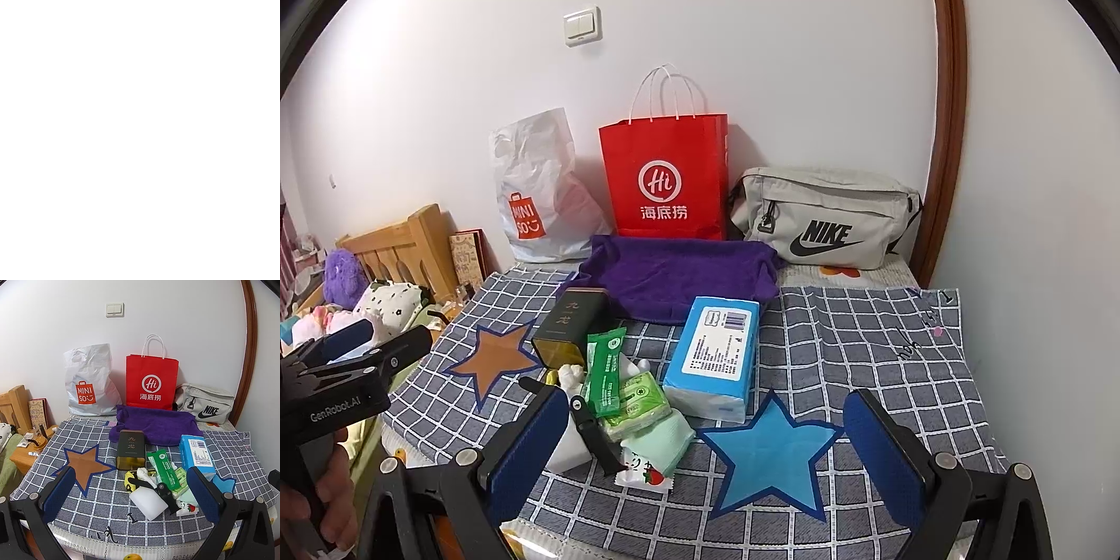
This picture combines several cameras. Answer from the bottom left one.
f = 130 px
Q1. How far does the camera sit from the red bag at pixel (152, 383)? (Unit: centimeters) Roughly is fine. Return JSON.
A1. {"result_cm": 57}

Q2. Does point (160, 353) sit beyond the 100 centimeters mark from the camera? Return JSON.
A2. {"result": false}

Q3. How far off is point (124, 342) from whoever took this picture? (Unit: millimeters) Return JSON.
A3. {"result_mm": 579}

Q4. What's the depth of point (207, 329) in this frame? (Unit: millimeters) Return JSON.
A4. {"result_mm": 523}

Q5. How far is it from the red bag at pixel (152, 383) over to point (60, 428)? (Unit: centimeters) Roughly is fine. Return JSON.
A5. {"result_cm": 44}

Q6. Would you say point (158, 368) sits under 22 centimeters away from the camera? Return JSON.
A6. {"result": false}

